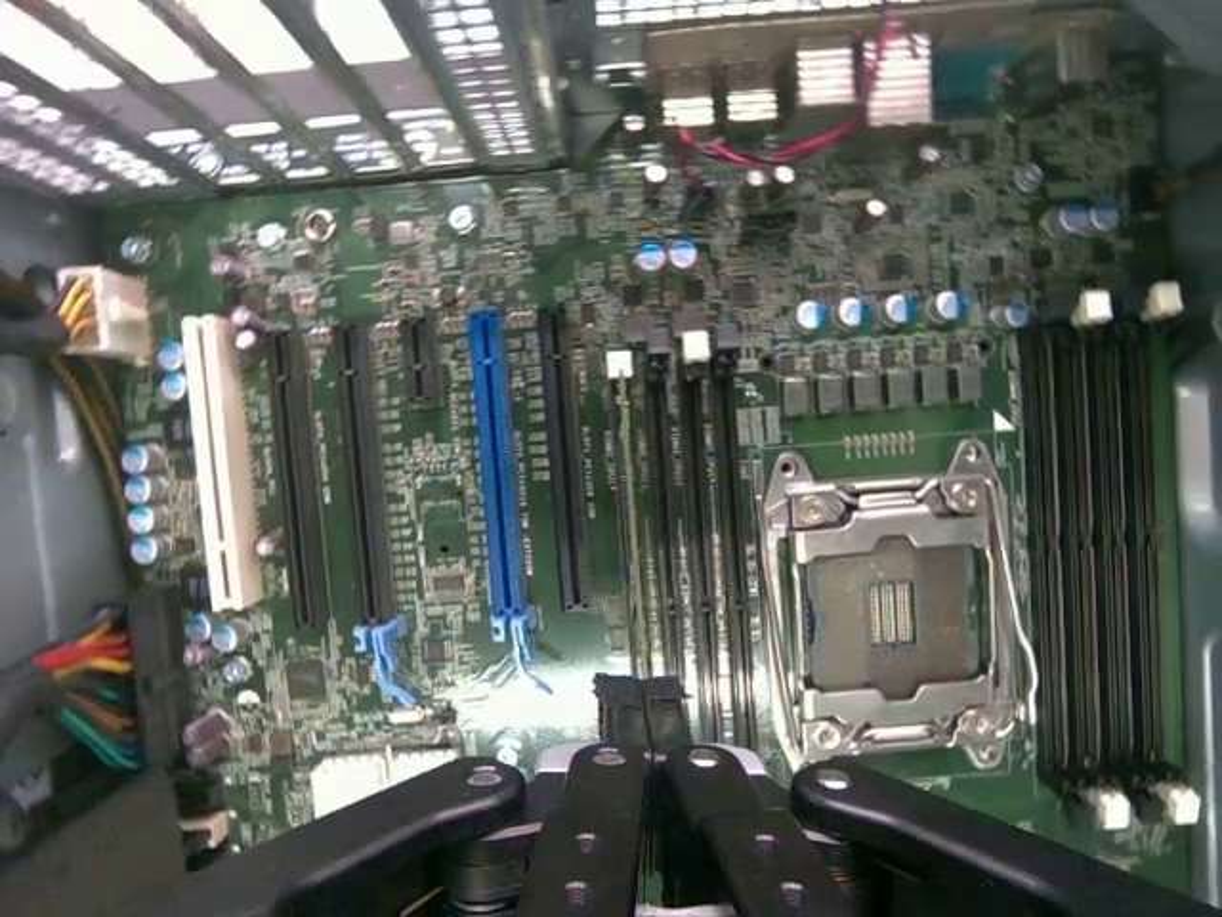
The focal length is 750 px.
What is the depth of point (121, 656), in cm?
21.0
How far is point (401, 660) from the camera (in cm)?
23.5
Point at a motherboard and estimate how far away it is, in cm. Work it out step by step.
Position in the image: (503, 440)
Edges: (137, 535), (1170, 472)
Size in pixels = √((1170 − 137)² + (535 − 472)²) = 1035 px
Real size ≈ 31.8 cm
Distance from the camera = focal length × real size ÷ size in pixels = 750 × 31.8 ÷ 1035 = 23.0 cm
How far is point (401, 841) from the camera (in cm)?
8.7
